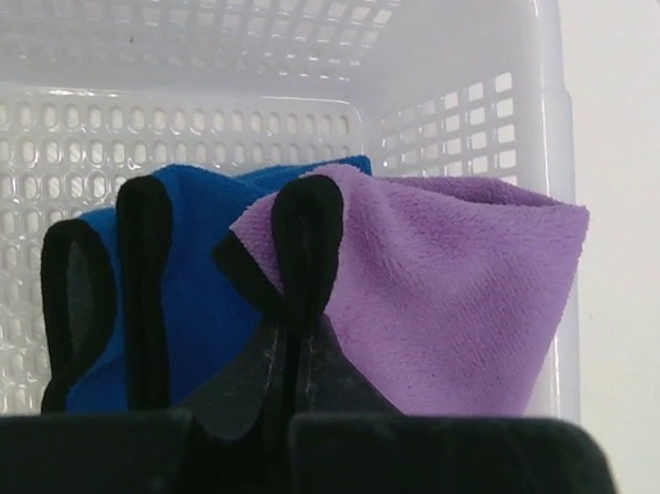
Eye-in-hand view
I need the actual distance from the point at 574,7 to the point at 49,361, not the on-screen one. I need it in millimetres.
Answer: 374 mm
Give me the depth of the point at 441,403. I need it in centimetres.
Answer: 15.4 cm
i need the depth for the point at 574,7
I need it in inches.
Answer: 13.2 in
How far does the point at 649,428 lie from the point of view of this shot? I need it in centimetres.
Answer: 35.2 cm
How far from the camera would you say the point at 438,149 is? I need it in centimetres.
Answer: 23.4 cm
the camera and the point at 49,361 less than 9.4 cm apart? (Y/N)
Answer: N
